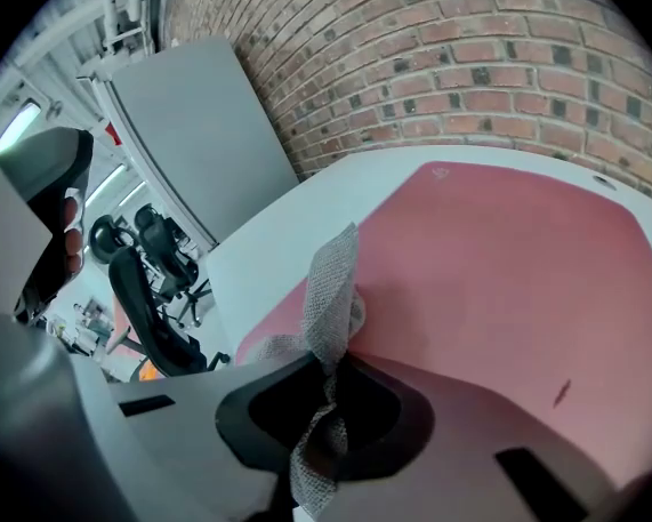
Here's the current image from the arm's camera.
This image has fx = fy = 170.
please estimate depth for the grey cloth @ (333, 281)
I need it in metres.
Roughly 0.096 m from the viewpoint.

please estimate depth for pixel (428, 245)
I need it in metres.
Roughly 0.149 m from the viewpoint.

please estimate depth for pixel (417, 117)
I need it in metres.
Roughly 0.353 m from the viewpoint.

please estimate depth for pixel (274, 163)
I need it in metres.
Roughly 0.711 m from the viewpoint.

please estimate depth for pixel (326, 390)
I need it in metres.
Roughly 0.095 m from the viewpoint.

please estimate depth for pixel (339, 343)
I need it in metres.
Roughly 0.091 m from the viewpoint.

